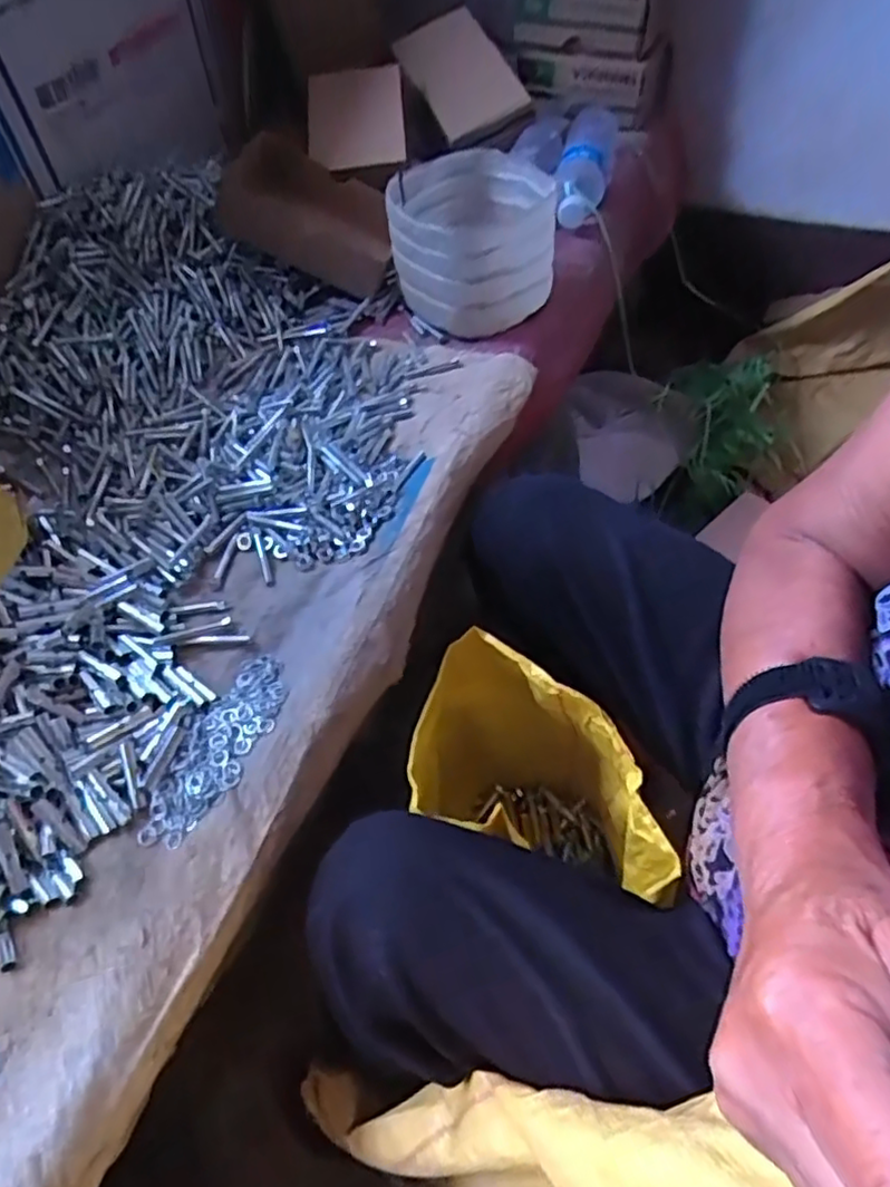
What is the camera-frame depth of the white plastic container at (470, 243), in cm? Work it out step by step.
Edge pixels: (470, 148), (470, 340)
Physical span across the view: about 20.3 cm
Apparent span = 340 - 148 = 192 px
Focal length: about 700 px
Distance from the camera = focal length * physical span / apparent span = 700 * 20.3 / 192 = 74.0 cm
